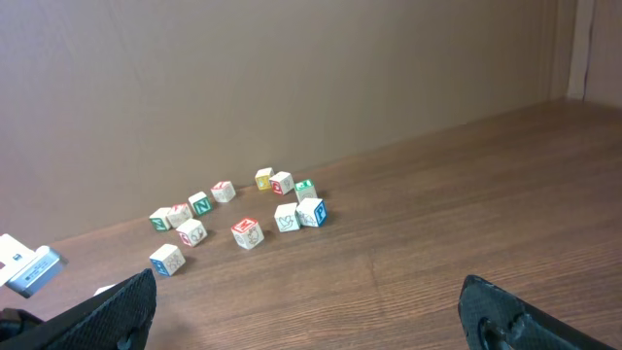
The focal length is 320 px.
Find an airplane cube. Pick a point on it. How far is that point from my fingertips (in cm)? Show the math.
Where the fingertips would meet: pixel (307, 289), depth ~ 9.5 cm
Airplane cube: pixel (167, 259), depth ~ 43.3 cm
Forward = object depth - fingertip depth = 43.3 - 9.5 = 33.8 cm
Right of the fingertips ~ -19.4 cm
Down from the fingertips ~ 8.3 cm
Straight-line distance = sqrt(forward**2 + right**2 + down**2) = sqrt(33.8**2 + (-19.4)**2 + 8.3**2) = 39.8 cm
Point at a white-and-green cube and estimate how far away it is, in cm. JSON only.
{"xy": [305, 188], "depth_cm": 50.1}
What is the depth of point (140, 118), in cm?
57.5
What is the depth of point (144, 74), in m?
0.544
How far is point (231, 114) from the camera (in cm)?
58.7
